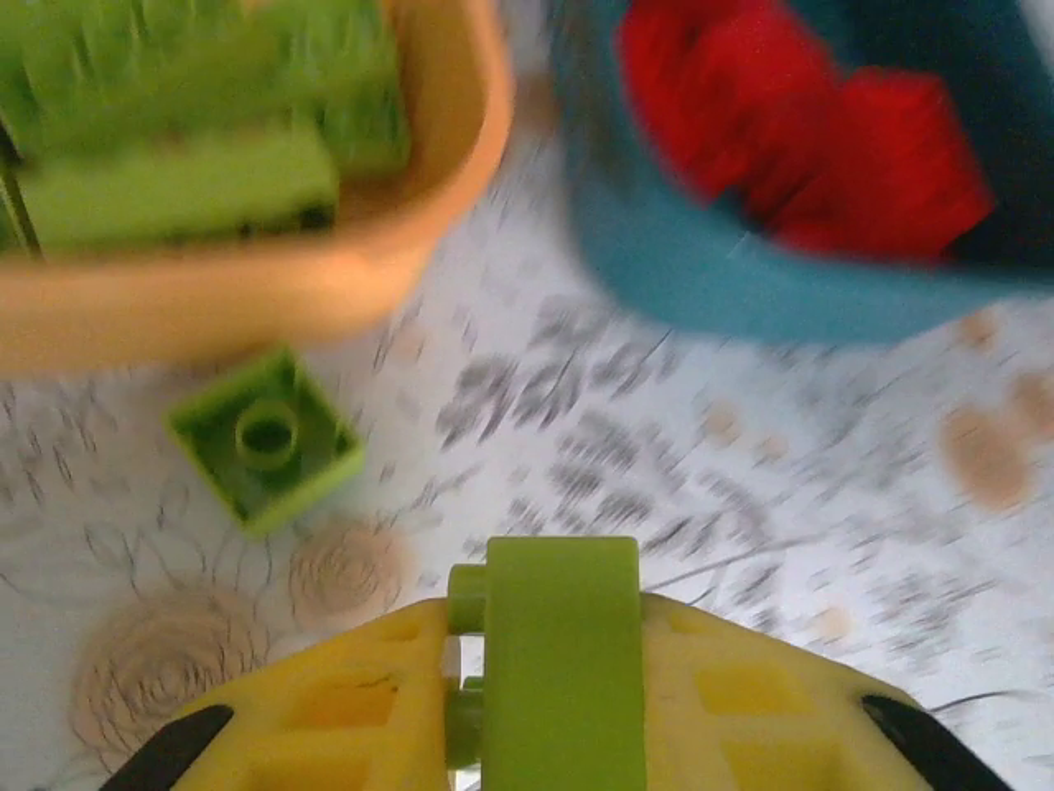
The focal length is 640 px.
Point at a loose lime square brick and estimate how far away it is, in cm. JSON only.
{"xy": [264, 442], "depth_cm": 14.7}
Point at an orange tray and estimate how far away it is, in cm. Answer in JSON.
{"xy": [246, 282], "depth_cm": 11.2}
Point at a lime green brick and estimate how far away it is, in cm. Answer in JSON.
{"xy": [559, 635], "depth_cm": 7.4}
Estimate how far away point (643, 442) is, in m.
0.19
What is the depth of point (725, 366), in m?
0.21
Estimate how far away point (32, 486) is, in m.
0.15
